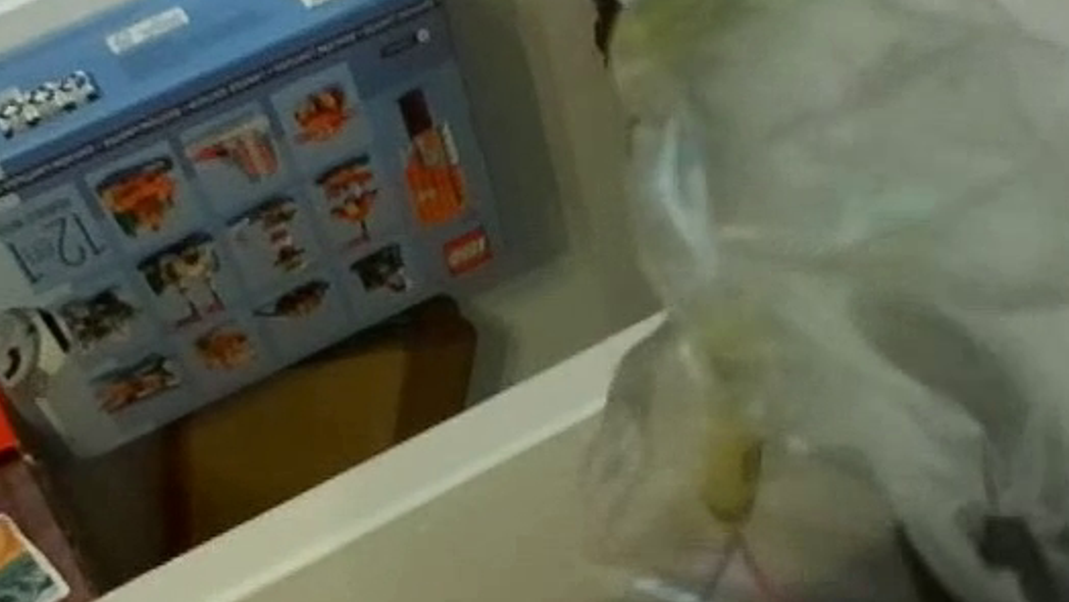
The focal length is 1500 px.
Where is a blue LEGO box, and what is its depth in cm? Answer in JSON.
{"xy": [196, 192], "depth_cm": 53.1}
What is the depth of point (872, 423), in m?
0.162
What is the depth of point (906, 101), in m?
0.170
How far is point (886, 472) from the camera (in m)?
0.161
